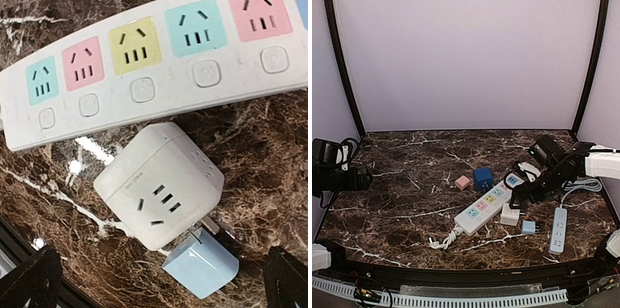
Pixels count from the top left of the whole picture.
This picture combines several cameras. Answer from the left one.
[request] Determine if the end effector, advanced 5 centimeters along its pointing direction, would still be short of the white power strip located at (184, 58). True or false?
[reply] True.
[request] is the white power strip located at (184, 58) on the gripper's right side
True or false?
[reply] True.
